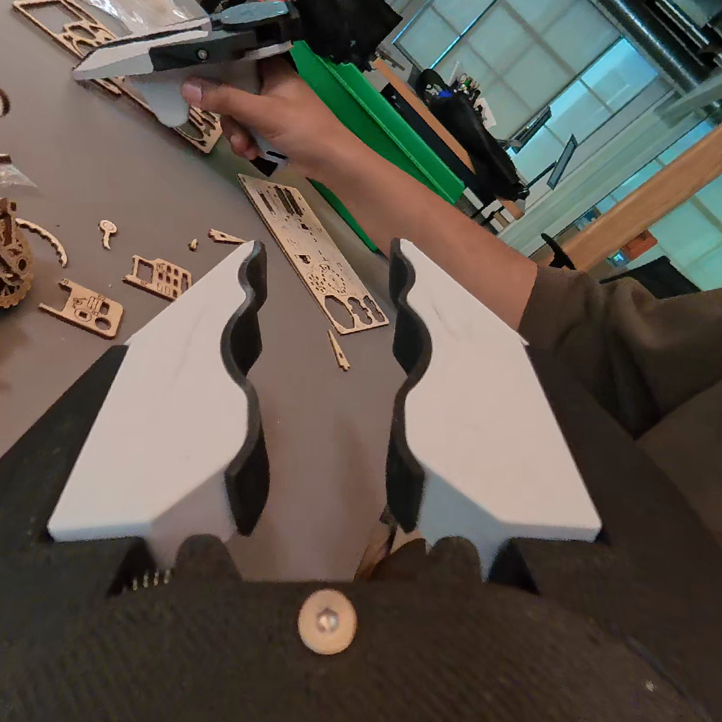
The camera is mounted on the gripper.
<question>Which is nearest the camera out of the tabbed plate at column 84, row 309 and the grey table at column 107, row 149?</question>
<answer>The tabbed plate is in front.</answer>
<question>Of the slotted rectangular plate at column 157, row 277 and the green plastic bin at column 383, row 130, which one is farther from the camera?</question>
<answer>The green plastic bin, it's more distant.</answer>
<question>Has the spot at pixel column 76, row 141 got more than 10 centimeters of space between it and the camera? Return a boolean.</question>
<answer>True</answer>
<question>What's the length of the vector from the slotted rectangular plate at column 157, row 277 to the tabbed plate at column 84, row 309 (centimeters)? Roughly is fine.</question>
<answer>That's roughly 5 centimeters.</answer>
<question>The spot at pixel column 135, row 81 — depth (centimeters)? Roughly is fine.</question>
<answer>It's roughly 31 centimeters from the lens.</answer>
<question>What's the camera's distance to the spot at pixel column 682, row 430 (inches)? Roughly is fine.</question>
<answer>Depth: 12 inches.</answer>
